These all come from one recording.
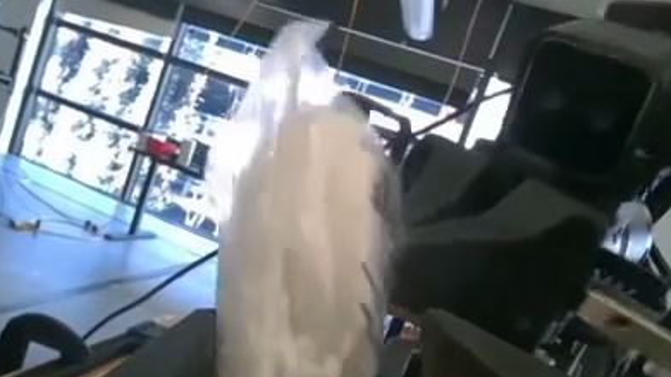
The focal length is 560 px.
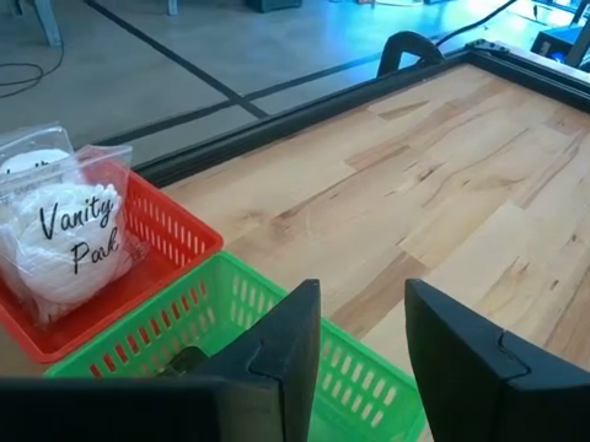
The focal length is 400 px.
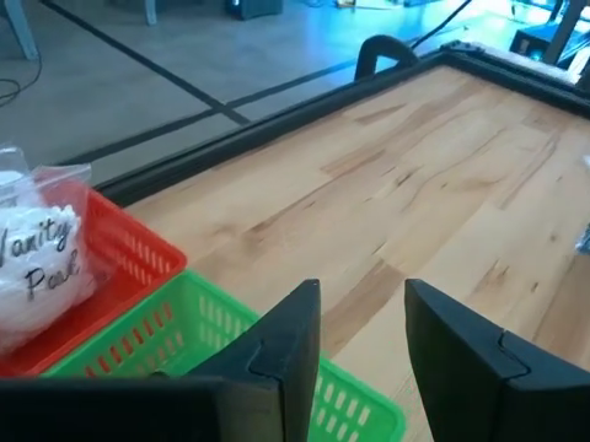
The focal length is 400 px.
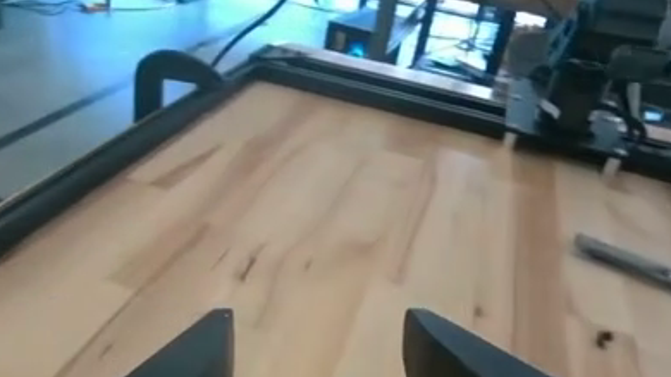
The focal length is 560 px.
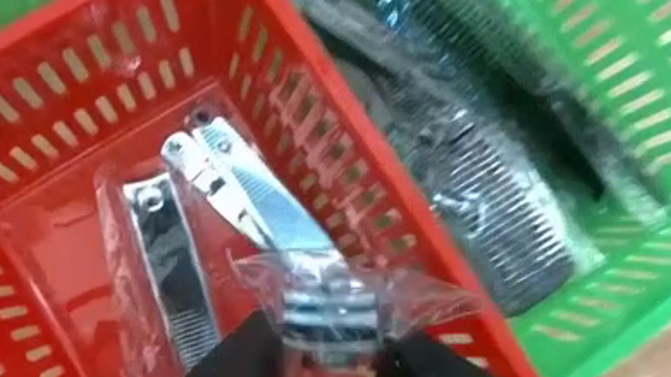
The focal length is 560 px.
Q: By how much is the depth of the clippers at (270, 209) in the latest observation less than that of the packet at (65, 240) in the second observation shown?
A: 2.5 inches
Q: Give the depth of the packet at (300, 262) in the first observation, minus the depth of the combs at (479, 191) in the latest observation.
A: -2.6 inches
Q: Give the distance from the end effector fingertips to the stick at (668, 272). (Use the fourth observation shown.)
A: 17.2 inches
